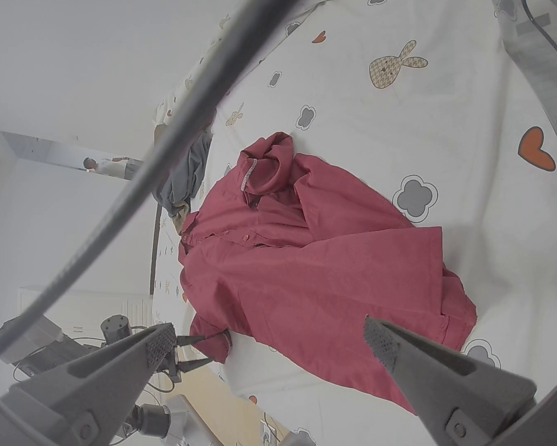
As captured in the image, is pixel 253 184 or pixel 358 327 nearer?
pixel 358 327

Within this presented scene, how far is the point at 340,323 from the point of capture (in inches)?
8.83

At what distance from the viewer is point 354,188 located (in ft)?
0.81

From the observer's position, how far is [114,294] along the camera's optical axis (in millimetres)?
2278

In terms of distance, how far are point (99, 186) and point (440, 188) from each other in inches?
149.95

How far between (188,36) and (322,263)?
1.28 meters

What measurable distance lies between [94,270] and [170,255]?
2.49 meters

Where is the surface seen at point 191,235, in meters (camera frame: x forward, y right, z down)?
(0.559, -0.238, 0.034)

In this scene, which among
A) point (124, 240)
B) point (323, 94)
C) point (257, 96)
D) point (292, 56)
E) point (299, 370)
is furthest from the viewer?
point (124, 240)

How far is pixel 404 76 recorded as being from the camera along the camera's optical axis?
0.21 m

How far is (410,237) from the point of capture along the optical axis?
142 mm

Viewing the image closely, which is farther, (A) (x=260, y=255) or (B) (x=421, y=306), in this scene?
(A) (x=260, y=255)

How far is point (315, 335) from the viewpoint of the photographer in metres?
0.25

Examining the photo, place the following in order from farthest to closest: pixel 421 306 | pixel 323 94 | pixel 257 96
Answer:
pixel 257 96, pixel 323 94, pixel 421 306

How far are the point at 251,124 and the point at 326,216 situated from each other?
0.36 meters

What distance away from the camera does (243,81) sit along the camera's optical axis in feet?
1.95

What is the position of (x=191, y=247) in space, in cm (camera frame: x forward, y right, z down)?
(56.6, -24.3, 6.7)

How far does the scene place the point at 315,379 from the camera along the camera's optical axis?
0.25 meters

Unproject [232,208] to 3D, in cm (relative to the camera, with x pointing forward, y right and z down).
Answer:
(44.9, -9.8, -3.0)

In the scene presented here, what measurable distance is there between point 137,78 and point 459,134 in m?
1.63

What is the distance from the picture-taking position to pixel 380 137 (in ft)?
0.78

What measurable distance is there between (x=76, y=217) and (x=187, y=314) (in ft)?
10.38
